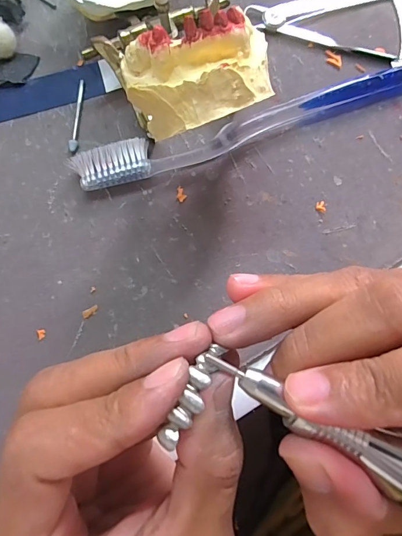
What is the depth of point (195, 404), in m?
0.106
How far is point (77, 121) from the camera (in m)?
0.207
